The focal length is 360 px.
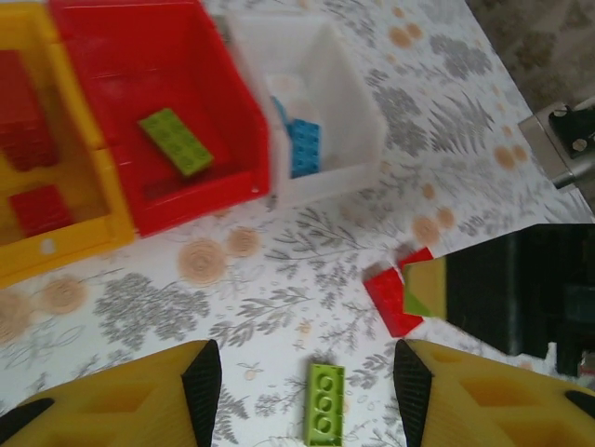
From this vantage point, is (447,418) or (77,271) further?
(77,271)

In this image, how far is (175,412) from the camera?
65mm

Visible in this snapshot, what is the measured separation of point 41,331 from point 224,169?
0.648 feet

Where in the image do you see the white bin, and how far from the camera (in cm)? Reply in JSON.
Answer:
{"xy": [325, 182], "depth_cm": 34.8}

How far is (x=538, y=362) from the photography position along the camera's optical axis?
1.406 ft

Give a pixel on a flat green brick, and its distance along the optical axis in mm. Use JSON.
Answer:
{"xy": [177, 142], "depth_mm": 323}

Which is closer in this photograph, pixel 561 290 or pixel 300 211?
pixel 561 290

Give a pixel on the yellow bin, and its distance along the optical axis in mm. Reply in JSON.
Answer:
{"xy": [56, 247], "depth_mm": 247}

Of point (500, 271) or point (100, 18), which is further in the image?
point (100, 18)

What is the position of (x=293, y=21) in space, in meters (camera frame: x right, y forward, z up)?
(-0.007, 0.357, 0.200)

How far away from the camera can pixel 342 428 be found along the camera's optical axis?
0.303m

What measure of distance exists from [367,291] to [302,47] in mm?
273

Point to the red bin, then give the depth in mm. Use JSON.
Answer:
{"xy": [200, 207], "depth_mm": 299}

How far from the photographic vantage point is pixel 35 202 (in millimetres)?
265

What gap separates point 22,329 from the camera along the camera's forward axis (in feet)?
0.840

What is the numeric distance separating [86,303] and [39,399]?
245 millimetres

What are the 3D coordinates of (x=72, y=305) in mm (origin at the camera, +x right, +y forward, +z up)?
(-173, 272, -62)

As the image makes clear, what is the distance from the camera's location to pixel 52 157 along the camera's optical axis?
0.285m

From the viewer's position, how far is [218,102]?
0.334 m

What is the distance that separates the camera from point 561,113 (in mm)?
171

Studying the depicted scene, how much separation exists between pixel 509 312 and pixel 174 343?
0.787 ft
